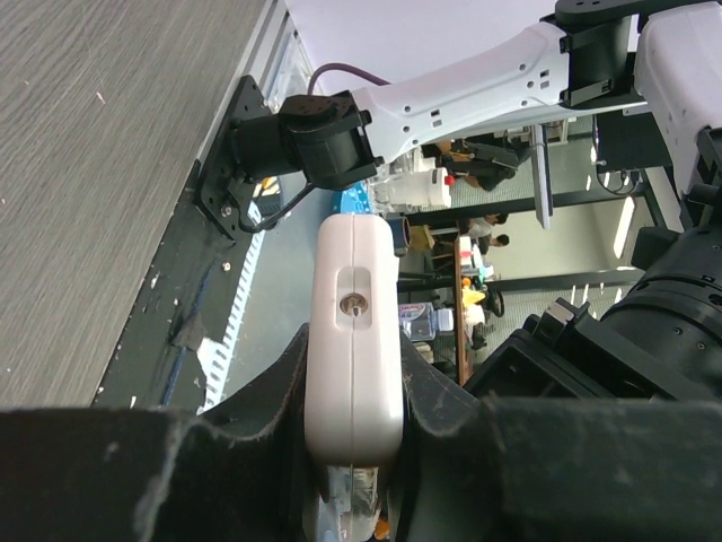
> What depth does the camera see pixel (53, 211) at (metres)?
0.271 meters
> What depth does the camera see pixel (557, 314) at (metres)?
0.166 meters
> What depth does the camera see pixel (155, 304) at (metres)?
0.343 meters
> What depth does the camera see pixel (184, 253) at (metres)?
0.382 meters
